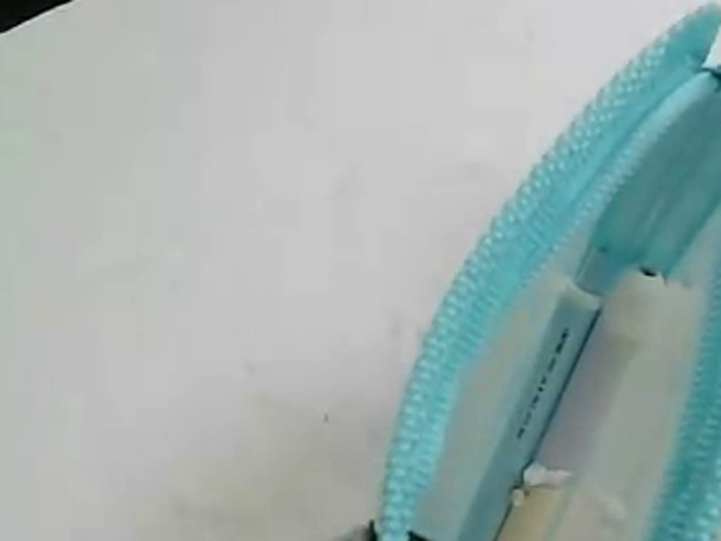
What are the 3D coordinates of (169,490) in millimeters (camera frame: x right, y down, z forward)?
(-64, 74, 313)

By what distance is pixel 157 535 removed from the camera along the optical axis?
12.10 inches

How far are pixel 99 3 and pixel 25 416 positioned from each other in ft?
0.545

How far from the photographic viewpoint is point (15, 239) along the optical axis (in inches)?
14.12

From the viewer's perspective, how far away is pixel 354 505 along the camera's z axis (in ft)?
0.970

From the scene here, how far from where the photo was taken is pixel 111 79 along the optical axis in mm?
375

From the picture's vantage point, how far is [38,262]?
354 millimetres

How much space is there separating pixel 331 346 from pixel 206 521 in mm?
71

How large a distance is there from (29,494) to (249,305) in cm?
9.9

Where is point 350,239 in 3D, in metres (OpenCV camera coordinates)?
(-0.004, -0.011, 0.332)

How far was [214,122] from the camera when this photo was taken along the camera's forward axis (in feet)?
1.179

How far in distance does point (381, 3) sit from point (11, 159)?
153 mm

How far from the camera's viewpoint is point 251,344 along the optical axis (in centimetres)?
32.6

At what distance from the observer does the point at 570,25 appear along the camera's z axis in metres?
0.344
